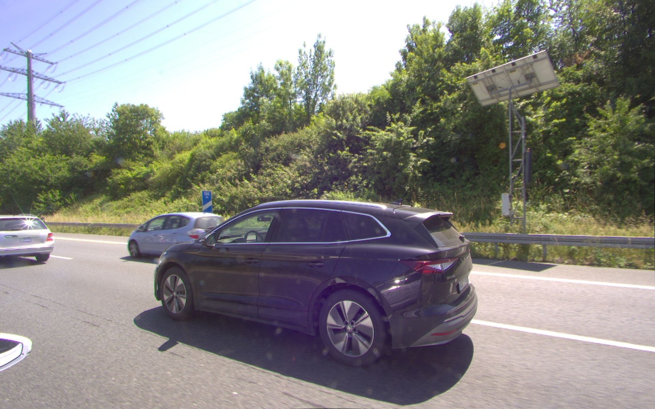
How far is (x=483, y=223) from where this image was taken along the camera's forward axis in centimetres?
1385

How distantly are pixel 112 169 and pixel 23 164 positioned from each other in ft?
33.9

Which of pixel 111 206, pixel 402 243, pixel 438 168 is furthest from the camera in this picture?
pixel 111 206

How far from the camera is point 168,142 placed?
39.5 m

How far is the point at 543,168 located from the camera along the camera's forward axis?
49.2ft

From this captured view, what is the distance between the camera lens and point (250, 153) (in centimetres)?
2650

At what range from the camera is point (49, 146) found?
4363cm

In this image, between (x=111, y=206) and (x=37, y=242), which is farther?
(x=111, y=206)

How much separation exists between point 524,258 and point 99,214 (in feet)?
105

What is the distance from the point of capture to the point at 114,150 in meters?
38.9

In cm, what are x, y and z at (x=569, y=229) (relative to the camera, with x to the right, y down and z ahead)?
(777, 58, 1078)

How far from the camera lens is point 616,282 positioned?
23.6 feet

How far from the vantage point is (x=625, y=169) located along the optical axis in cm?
1215

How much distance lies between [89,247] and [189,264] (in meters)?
13.0

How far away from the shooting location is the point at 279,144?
77.0 feet

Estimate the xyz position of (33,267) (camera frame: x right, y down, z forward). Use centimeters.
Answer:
(-810, 149, 922)

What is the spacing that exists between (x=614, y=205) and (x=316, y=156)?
14.5 metres

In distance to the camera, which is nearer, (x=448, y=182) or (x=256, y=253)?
(x=256, y=253)

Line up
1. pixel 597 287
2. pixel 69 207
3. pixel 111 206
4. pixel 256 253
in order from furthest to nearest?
pixel 69 207 → pixel 111 206 → pixel 597 287 → pixel 256 253

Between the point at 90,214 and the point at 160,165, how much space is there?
24.6 ft

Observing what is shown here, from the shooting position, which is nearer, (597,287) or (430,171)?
(597,287)

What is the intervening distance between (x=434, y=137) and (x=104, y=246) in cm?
1663

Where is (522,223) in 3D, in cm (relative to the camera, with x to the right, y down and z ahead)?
(687, 44, 1183)
